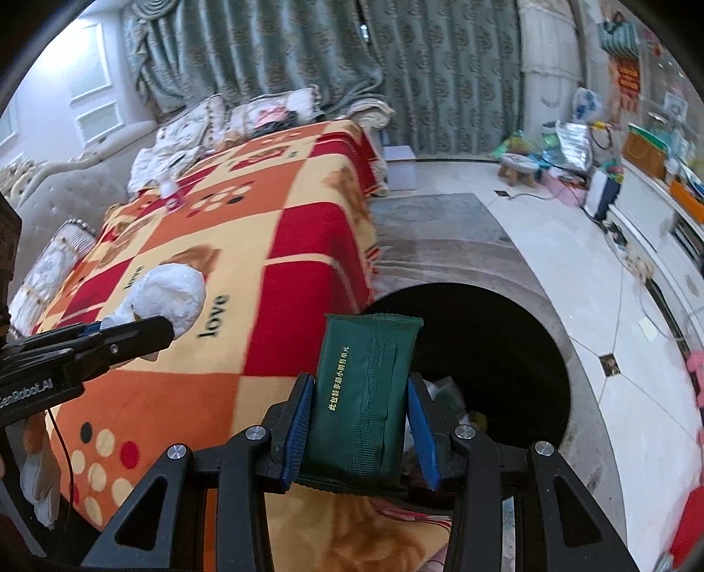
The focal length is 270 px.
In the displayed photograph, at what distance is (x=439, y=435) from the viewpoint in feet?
0.242

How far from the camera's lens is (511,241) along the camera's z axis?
100.7 cm

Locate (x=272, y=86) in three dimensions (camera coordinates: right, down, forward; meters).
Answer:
(-0.551, -1.532, 1.296)

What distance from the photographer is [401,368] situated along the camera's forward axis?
11.1cm

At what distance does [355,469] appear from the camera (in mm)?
93

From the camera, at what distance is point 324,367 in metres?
0.113

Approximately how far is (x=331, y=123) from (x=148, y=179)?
1.239 meters

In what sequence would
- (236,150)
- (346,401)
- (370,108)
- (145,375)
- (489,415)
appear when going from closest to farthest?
(346,401) → (145,375) → (489,415) → (236,150) → (370,108)

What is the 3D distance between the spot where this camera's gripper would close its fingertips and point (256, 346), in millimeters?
121

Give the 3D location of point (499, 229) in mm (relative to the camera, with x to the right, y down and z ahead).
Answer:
(663, -383, 1075)

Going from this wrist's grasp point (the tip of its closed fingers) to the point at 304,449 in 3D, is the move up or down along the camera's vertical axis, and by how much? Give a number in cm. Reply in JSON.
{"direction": "down", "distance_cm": 1.8}

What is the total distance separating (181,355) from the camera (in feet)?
0.730

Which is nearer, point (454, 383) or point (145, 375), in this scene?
point (145, 375)

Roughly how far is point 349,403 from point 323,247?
22.4 centimetres

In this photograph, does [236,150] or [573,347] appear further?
[236,150]

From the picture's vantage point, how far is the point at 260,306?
0.814ft

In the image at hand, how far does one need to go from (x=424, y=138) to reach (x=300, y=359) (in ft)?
6.997

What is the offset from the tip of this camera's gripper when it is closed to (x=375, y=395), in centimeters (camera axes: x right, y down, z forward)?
(0.7, -0.4, -2.5)

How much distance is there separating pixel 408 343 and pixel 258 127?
153.9 cm

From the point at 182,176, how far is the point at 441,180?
1.403 meters

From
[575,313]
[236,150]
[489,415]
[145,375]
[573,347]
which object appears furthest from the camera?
[236,150]

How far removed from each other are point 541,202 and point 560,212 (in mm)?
136

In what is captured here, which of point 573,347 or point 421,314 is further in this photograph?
point 573,347

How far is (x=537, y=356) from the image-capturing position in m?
0.202

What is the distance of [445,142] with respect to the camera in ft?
5.711

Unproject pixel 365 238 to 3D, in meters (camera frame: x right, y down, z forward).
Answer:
(0.023, -0.151, 0.536)

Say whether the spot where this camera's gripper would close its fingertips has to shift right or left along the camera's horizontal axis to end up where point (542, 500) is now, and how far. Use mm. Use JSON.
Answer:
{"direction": "right", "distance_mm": 46}
